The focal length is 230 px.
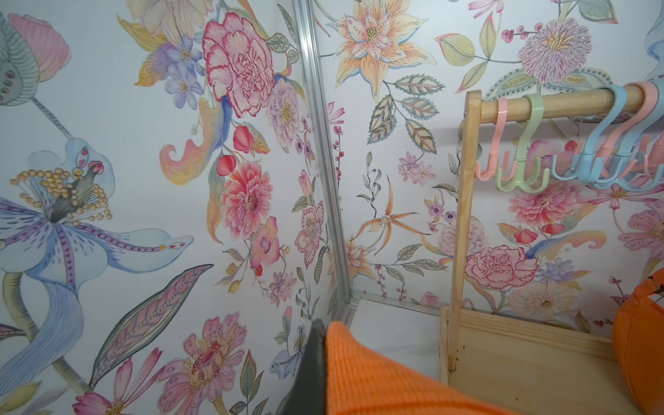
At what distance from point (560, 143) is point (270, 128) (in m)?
0.582

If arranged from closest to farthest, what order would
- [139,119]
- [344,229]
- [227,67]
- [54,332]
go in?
[54,332], [139,119], [227,67], [344,229]

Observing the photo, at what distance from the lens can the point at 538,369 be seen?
0.529 m

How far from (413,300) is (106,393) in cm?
73.6

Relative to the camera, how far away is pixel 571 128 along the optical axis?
449 mm

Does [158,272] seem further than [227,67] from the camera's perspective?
No

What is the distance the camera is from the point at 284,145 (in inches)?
20.31

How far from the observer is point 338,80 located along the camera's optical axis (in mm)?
577

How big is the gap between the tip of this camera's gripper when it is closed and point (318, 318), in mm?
661

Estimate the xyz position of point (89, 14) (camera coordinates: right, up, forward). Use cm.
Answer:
(-24.3, 17.8, 23.5)

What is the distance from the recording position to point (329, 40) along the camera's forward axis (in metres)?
0.549

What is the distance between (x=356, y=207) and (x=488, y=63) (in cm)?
43.4

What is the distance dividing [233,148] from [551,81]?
591 millimetres

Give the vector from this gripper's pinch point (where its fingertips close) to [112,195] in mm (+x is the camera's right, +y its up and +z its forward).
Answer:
(-240, 57, 162)

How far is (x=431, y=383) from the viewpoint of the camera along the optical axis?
0.063 m

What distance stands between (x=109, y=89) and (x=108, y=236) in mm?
150

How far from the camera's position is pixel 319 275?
2.265 feet

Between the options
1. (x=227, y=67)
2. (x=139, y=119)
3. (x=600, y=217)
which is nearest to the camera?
(x=139, y=119)

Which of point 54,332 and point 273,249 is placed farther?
point 273,249

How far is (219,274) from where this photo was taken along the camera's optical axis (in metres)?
0.383

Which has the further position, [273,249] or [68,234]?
[273,249]

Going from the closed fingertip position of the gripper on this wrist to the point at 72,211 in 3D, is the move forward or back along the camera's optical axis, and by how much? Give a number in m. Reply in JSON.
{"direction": "forward", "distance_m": 0.135}

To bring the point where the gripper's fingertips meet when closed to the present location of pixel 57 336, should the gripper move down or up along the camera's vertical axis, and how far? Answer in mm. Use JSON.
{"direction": "down", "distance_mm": 72}

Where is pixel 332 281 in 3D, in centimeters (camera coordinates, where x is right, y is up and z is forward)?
(1.3, -24.8, 78.1)

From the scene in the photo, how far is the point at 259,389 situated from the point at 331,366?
53.8cm

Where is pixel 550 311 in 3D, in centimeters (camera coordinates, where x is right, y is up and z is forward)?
(57.9, -26.7, 60.6)

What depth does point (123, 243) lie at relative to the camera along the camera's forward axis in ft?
0.882
